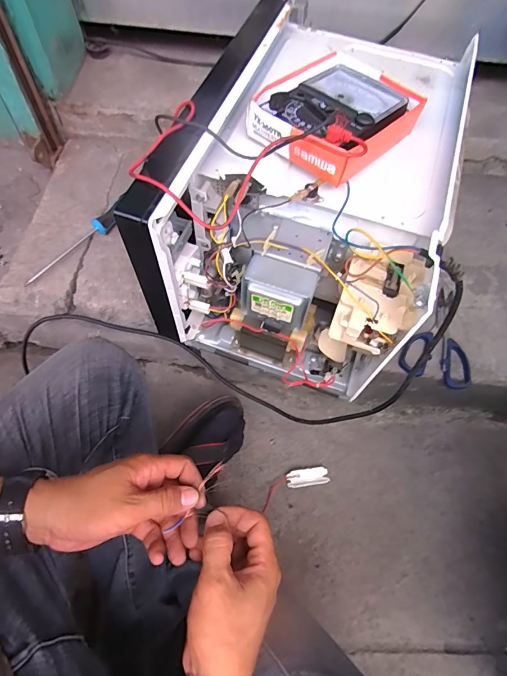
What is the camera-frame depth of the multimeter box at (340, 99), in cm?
41.5
